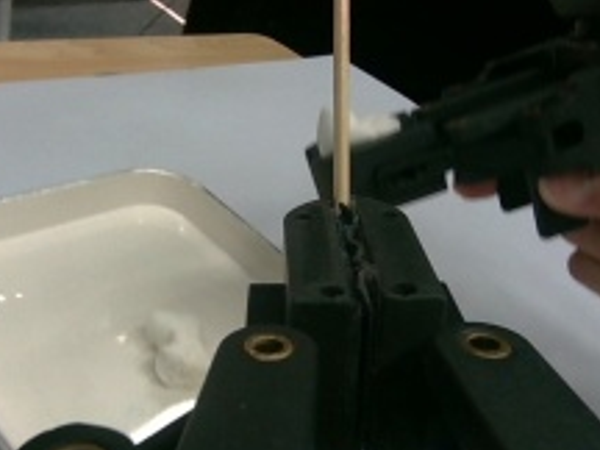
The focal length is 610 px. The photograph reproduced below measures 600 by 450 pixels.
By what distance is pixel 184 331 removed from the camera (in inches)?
9.24

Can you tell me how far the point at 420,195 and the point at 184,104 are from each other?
10.46 inches

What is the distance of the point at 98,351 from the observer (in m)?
0.232

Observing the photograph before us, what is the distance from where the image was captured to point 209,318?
10.49 inches

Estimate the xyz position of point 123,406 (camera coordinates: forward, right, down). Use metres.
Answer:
(0.216, -0.064, 0.066)

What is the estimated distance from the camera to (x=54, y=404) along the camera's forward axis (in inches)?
8.17

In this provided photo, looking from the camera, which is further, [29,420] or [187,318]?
[187,318]

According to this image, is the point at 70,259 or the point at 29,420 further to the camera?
the point at 70,259

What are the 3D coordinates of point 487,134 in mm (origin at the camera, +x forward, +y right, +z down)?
(183, 56, -27)

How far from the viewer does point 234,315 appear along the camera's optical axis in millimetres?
271

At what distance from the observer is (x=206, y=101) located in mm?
441

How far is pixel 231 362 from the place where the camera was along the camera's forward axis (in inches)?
2.74

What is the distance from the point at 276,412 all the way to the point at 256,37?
24.70 inches

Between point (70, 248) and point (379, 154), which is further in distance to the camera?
point (70, 248)

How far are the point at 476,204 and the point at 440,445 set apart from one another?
39.7 centimetres

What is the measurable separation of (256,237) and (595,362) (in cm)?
20.7

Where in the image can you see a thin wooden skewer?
(340,51)

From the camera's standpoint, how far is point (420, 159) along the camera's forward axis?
0.197 m

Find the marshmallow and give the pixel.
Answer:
(368, 129)
